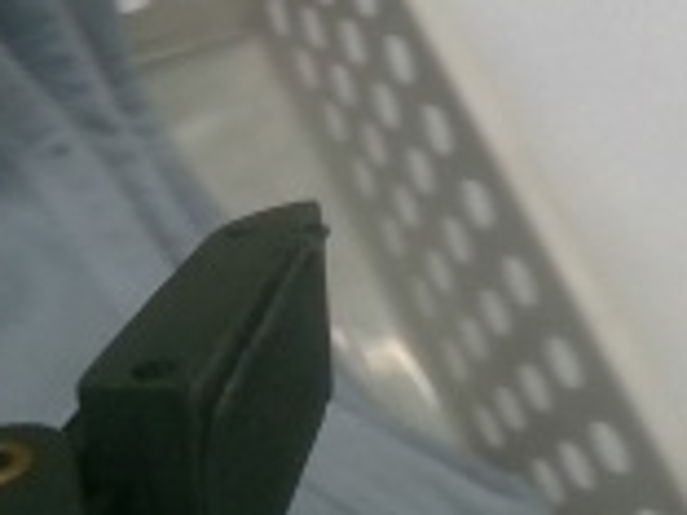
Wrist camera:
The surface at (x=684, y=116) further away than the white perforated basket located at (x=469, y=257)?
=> yes
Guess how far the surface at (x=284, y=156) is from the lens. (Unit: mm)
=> around 234mm
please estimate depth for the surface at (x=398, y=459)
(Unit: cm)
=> around 20.0cm
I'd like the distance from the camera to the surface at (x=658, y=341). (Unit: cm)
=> around 22.9cm
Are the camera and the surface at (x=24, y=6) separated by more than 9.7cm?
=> yes
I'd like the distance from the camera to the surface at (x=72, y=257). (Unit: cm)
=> around 20.5cm
